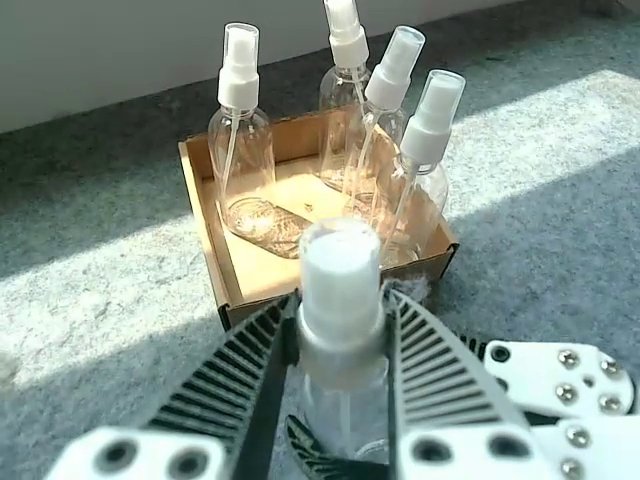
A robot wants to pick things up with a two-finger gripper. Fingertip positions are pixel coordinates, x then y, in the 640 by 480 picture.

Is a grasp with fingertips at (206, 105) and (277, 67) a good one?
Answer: Yes

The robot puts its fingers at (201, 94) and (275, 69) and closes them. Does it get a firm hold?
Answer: Yes

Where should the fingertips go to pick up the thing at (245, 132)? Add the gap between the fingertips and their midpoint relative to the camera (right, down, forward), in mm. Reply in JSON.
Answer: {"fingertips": [[217, 99], [264, 69]], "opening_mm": 39, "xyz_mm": [-44, -89, 257]}

